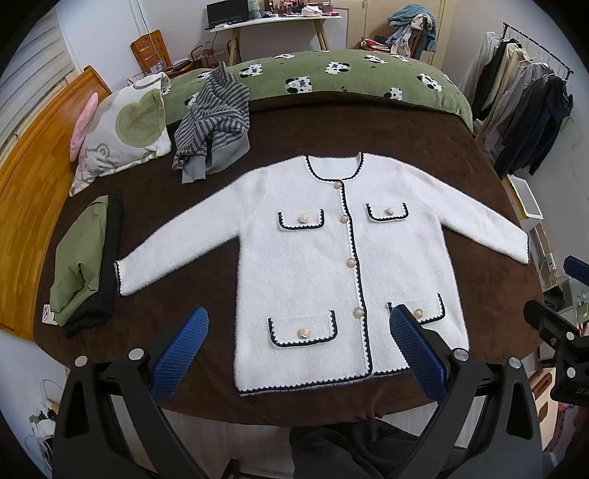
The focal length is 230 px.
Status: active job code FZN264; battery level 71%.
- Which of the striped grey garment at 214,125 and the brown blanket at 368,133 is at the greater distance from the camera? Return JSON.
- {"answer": "brown blanket"}
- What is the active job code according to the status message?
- FZN264
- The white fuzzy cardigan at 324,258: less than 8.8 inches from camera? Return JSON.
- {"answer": false}
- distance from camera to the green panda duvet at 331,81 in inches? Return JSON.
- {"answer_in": 27.1}
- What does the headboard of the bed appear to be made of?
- Wood
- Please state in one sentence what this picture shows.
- The picture shows a bedroom in which a white cardigan with dark trim is spread out on a bed, with black and blue robotic arms positioned at the near side.
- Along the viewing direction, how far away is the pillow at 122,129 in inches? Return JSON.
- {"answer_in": 24.6}
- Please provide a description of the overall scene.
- A bed with a dark brown cover stands in a bedroom, and a white buttoned cardigan lies open and flat upon it. Other folded or bundled clothes and a patterned pillow rest around the cardigan, while further clothes hang from a rack on the right. Robotic arms in black and blue extend over the near edge of the bed.
